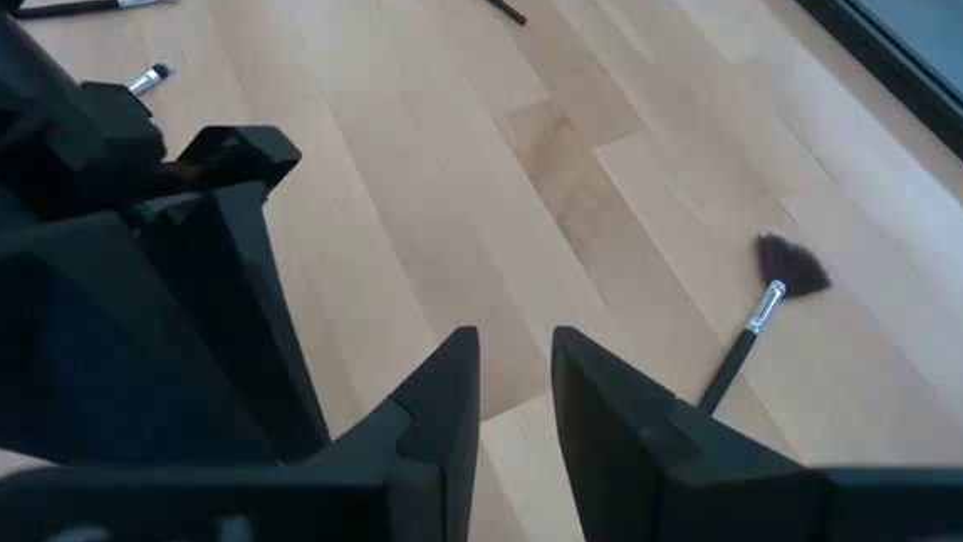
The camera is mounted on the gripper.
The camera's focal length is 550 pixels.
Test item: indicate whether the flared brush at x=759, y=312 is located left or right of the gripper. Answer: right
how far is the flared brush at x=759, y=312 in front of gripper along the direction its pointing
Use metres. A rough figure will do. Number only. Answer: 0.17
